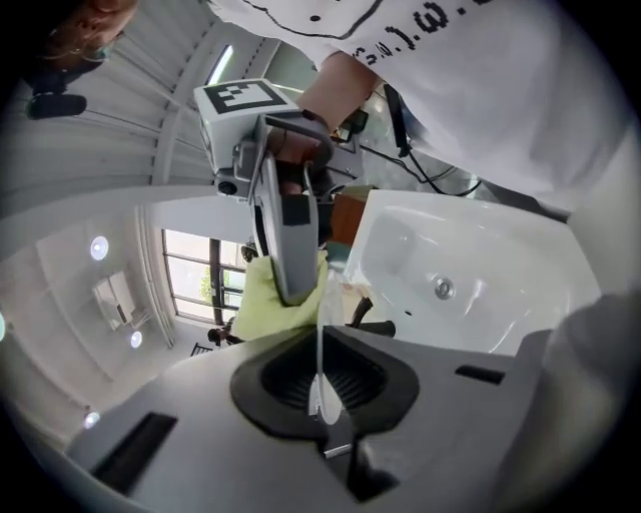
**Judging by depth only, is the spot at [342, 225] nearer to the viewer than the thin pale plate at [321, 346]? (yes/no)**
No

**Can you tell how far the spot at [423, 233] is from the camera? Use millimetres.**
394 millimetres

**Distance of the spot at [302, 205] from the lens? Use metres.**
0.095 metres

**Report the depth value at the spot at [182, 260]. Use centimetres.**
376.9 centimetres

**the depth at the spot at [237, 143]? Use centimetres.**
9.0 centimetres

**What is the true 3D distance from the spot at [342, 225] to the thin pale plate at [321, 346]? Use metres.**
1.151 metres

